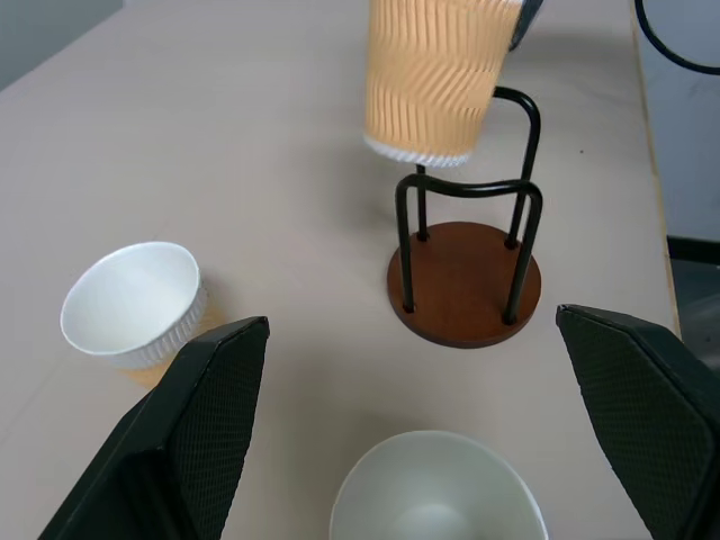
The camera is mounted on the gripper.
Q1. How far from the camera would you say the surface at (x=48, y=411) is, in cm? Roughly is fine.
A1. ~28 cm

Q2. Which is at less depth: the surface at (x=64, y=325) or the surface at (x=651, y=369)?
A2. the surface at (x=651, y=369)

Q3. What's the distance to the surface at (x=383, y=370) from the camera position, in cm? Roughly is fine.
A3. ~27 cm

Q4. what depth is the surface at (x=412, y=290) at
Give it in cm. Roughly is fine.
A4. ~26 cm

